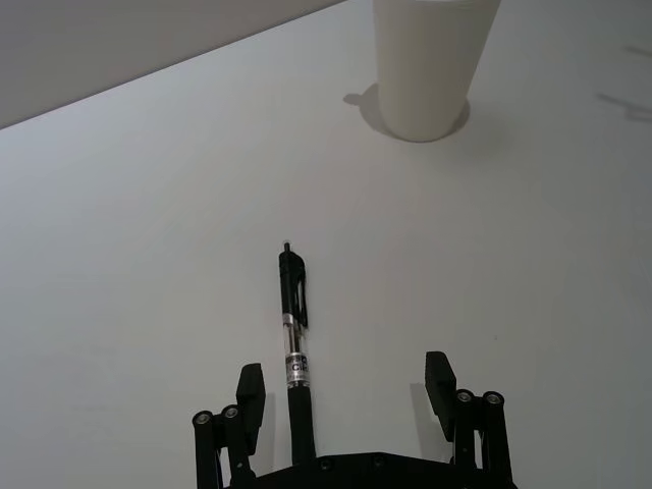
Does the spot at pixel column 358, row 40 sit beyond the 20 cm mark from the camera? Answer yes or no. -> yes
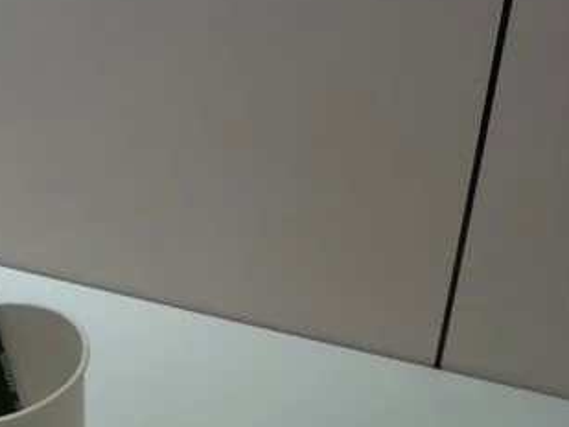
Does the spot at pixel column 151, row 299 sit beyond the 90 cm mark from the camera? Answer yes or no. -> no
